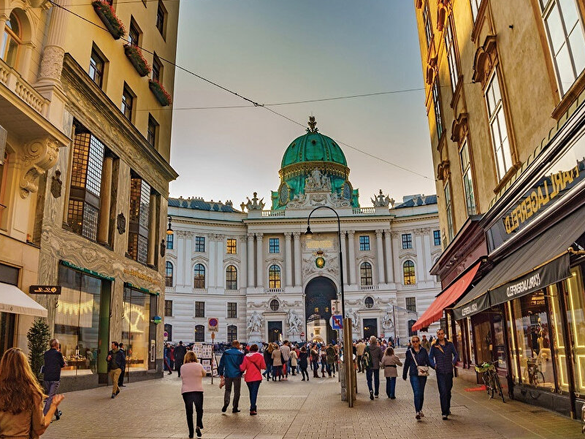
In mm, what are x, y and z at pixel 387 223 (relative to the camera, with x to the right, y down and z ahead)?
(11961, 559, 65049)

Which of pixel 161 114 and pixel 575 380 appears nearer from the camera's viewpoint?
pixel 575 380

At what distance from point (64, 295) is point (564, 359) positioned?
16.3 m

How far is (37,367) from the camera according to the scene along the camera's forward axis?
16.1m

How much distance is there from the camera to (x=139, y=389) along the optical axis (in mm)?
20607

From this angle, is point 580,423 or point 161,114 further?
point 161,114

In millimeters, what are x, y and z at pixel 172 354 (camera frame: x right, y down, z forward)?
(-8388, 9468, 36259)

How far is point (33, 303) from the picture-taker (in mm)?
15546

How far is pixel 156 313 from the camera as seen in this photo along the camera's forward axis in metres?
28.8

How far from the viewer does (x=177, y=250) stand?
62.2 meters

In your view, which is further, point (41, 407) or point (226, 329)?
point (226, 329)

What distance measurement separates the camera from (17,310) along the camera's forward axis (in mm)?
14334

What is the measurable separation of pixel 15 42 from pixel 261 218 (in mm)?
48908

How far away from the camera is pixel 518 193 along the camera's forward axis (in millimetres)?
11718

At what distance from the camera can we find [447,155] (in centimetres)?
2151

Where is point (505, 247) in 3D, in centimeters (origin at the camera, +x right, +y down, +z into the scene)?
(530, 71, 1285)

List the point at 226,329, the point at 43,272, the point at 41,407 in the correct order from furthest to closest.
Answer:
the point at 226,329 → the point at 43,272 → the point at 41,407

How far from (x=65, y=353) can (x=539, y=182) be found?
16.7 metres

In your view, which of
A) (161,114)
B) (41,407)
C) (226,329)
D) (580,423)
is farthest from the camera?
(226,329)

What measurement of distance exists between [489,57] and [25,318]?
1560 centimetres

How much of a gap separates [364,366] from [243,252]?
44264mm

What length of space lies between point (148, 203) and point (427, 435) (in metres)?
21.8

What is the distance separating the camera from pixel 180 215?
209 ft
